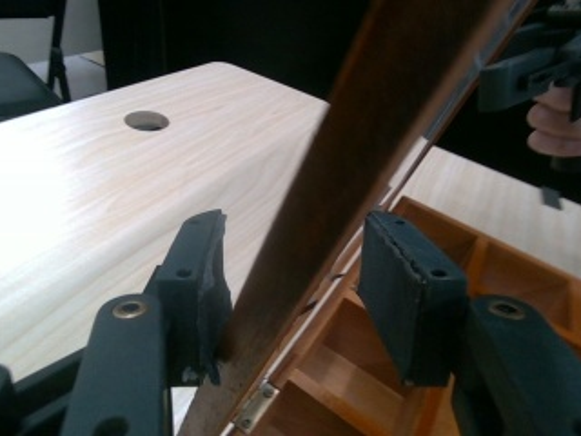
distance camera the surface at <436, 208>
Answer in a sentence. As far as I can tell, the surface at <436, 208> is 0.431 m from the camera.
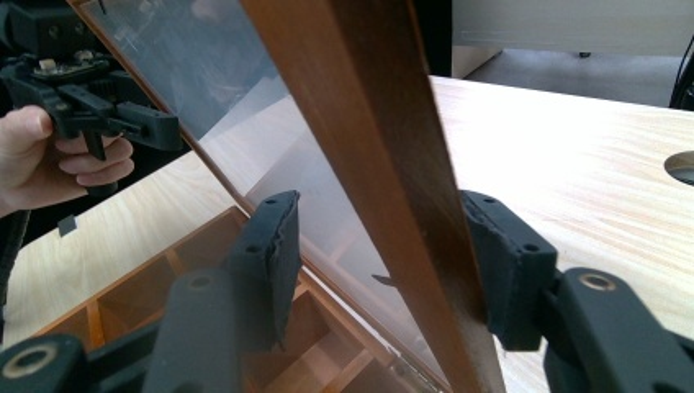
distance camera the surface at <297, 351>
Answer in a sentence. As far as I can tell, the surface at <297, 351> is 0.246 m from the camera.
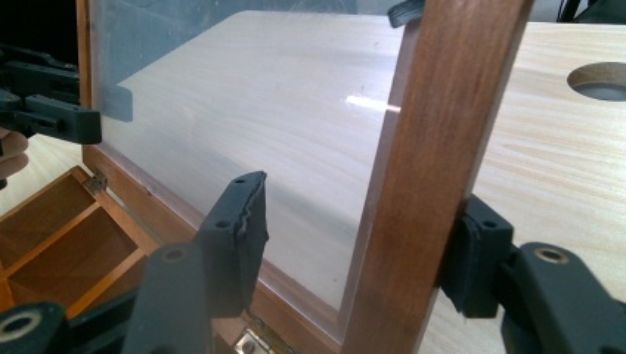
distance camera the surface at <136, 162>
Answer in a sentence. As far as I can tell, the surface at <136, 162> is 0.195 m from the camera.
